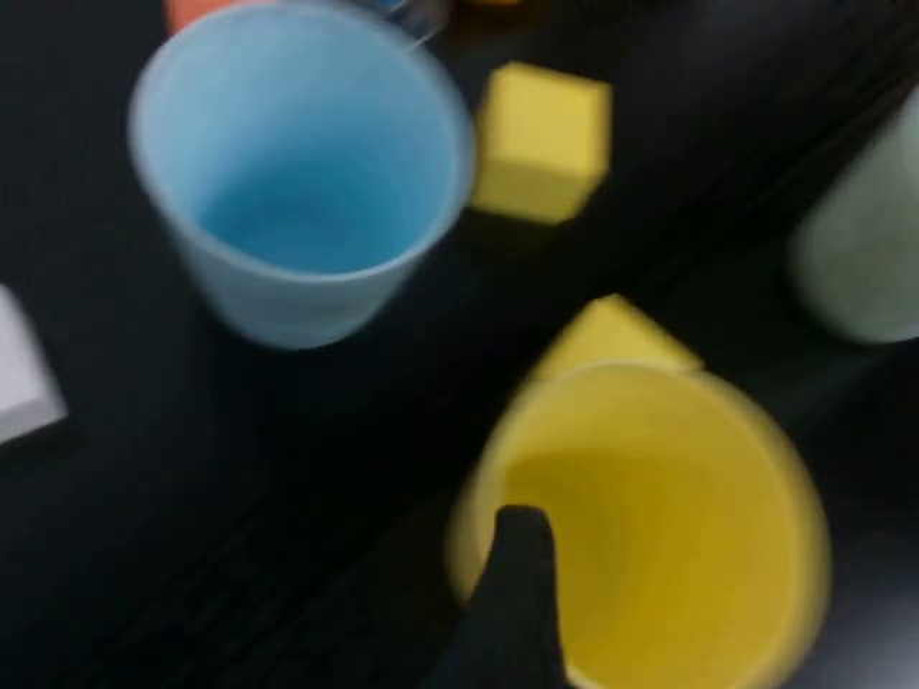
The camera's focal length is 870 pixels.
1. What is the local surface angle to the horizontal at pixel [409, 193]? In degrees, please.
81
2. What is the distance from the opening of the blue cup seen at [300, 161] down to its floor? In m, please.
0.095
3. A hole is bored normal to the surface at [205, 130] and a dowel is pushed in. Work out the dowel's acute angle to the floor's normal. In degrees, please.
88
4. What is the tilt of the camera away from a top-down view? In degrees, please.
26
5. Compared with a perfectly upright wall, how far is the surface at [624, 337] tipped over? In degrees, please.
80
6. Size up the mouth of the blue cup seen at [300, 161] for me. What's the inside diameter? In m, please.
0.071
